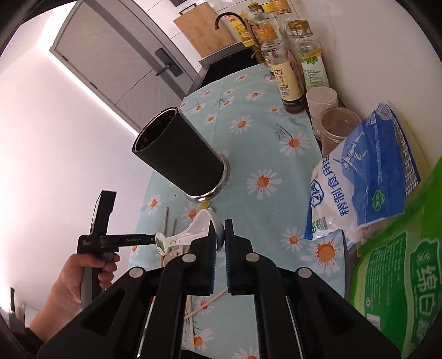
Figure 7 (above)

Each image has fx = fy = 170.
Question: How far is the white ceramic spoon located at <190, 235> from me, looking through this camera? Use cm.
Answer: 17.0 centimetres

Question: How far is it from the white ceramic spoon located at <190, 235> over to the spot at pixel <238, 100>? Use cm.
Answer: 44.6 centimetres

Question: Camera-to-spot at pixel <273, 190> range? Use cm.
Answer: 27.5 centimetres

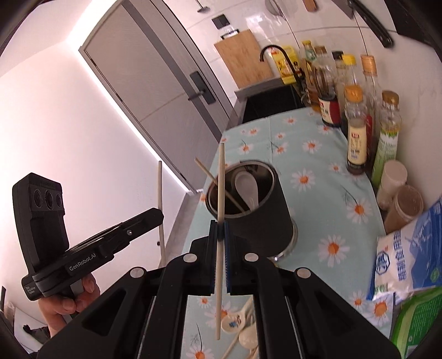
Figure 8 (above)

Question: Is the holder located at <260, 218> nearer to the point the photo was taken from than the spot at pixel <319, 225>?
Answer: yes

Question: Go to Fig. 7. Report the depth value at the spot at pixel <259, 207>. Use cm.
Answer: 27.3 centimetres

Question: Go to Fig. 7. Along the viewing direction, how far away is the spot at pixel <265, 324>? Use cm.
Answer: 3.7 centimetres

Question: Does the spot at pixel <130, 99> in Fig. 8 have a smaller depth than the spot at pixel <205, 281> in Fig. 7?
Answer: no

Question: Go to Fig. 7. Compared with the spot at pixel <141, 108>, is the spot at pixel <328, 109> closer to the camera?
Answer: yes

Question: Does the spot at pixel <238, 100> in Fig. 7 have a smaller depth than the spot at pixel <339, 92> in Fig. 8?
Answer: no

